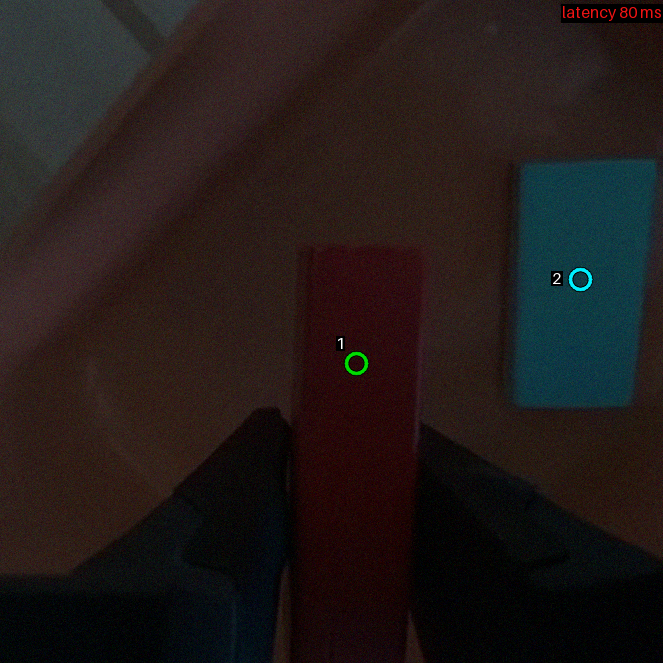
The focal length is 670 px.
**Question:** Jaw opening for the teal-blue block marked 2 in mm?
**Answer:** 32 millimeters

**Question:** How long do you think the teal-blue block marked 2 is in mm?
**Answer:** 63 millimeters

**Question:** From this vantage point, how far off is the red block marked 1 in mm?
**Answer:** 81 millimeters

